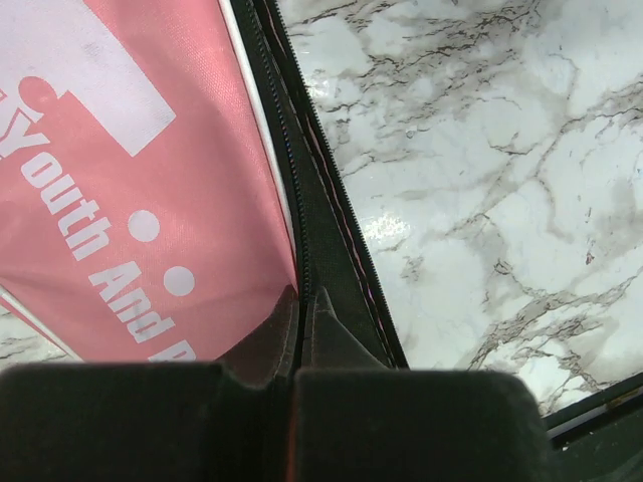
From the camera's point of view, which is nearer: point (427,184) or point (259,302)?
point (259,302)
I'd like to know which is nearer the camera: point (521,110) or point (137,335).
point (137,335)
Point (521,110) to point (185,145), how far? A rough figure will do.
183 mm
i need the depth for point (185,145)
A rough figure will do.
144 mm
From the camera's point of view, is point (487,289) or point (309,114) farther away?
point (487,289)
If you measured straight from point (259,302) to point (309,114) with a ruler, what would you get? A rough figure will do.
90 mm
